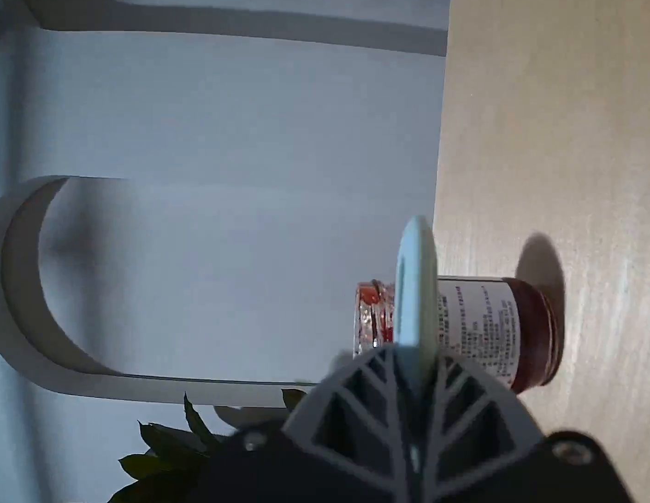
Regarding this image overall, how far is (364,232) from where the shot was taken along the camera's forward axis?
1765 mm

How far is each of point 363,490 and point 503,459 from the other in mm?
23

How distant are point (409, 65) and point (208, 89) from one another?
0.682 metres

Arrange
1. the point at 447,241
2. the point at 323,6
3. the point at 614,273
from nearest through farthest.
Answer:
the point at 614,273 < the point at 447,241 < the point at 323,6

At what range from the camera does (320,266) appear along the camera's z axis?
1.796m

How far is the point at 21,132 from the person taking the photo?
61.89 inches

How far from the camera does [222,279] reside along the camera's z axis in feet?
5.975

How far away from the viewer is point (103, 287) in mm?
1846

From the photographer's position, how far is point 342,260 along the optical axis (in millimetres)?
1788

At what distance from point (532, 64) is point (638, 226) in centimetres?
13.1

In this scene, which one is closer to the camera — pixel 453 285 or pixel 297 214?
pixel 453 285

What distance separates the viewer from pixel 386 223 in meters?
1.754

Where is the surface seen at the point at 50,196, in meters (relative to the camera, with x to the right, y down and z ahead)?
(-1.080, -0.206, 1.800)

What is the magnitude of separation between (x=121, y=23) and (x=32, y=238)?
0.903m

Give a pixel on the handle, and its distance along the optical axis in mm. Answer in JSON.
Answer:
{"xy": [414, 289], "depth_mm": 111}

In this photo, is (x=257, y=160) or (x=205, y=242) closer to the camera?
(x=257, y=160)

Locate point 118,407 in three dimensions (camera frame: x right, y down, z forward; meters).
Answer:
(-0.767, 0.572, 1.710)

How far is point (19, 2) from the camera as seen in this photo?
159.0 cm
